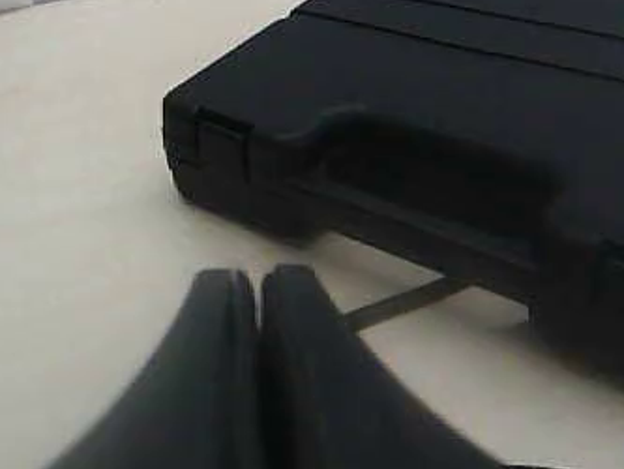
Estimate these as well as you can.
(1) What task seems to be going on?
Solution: The gripper seems to be approaching a black case, perhaps to handle or open it.
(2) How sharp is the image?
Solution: Soft and somewhat blurry.
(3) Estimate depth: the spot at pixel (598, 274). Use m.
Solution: 0.323 m
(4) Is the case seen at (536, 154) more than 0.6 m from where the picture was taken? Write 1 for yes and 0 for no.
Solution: 0
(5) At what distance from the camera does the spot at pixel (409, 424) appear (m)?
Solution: 0.080 m
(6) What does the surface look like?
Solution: It is a plain, pale cream or off-white surface.
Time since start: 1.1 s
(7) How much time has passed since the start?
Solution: 1.1 s have passed since the start.
